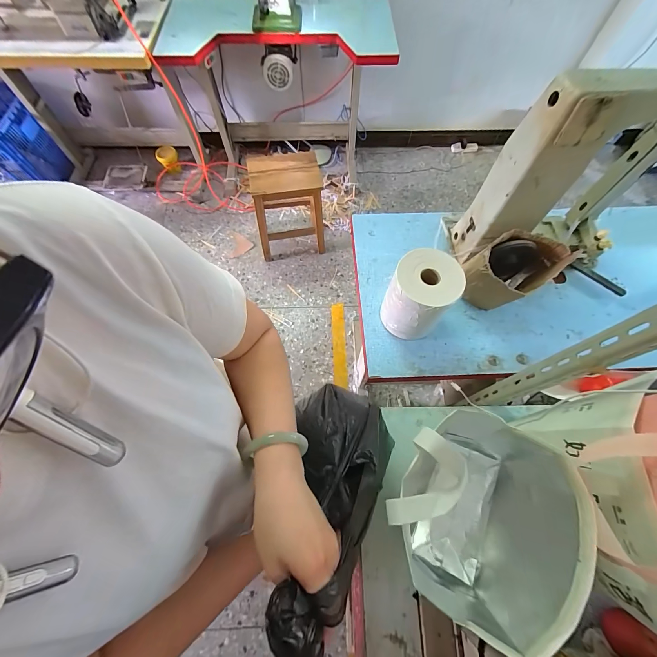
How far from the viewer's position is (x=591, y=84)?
18.35 inches

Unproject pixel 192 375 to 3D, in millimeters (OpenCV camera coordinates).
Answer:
(-113, 39, 249)

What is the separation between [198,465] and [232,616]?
50.33 inches

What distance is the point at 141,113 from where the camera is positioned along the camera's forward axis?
5.652 ft

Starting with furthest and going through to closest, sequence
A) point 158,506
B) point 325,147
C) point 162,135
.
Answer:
point 325,147 → point 162,135 → point 158,506

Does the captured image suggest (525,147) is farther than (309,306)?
No

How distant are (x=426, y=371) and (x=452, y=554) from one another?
1.110 ft

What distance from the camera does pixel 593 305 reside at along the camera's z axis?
0.749 meters

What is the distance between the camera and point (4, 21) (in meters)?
1.256

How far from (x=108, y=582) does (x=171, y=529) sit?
44 mm

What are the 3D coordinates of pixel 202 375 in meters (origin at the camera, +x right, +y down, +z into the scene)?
(-0.109, 0.041, 0.259)

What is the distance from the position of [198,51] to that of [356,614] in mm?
1918

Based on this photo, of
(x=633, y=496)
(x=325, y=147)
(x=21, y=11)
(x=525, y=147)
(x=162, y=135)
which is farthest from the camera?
(x=325, y=147)

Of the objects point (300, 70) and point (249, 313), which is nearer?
point (249, 313)

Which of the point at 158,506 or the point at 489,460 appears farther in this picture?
the point at 489,460

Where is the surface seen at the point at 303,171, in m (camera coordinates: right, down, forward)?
(-0.114, -0.720, 1.378)

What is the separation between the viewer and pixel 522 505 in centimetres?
52.3

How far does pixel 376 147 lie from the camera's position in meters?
2.120

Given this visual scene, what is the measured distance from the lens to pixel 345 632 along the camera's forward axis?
3.547ft

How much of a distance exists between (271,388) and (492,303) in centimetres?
60.0

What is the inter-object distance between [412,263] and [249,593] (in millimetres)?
1320

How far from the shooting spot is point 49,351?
0.553 ft

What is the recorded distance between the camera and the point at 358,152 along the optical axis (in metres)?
2.106
